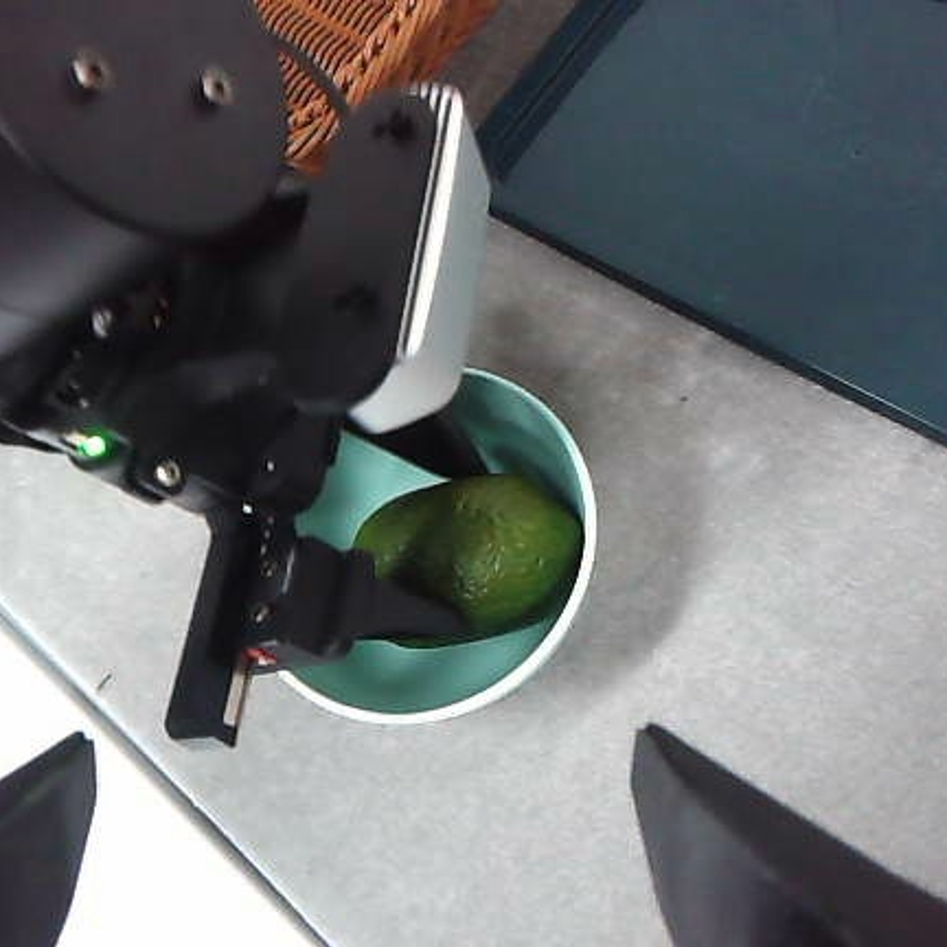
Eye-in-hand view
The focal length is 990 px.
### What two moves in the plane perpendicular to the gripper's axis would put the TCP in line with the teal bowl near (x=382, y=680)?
In gripper coordinates, pointing the fingers straight at the teal bowl near (x=382, y=680) calls for a shift of 0.006 meters right and 0.097 meters down.

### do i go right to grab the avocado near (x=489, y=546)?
yes

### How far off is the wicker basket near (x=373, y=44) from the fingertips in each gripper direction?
For the tool tip to get to the wicker basket near (x=373, y=44), move it 0.004 meters right, 0.105 meters up and 0.312 meters forward.

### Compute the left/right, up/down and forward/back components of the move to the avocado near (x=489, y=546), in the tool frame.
The hand-frame displacement from the fingertips to the avocado near (x=489, y=546) is 0.039 meters right, 0.046 meters down and 0.180 meters forward.

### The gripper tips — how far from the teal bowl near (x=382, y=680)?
The gap from the gripper tips to the teal bowl near (x=382, y=680) is around 0.209 meters.

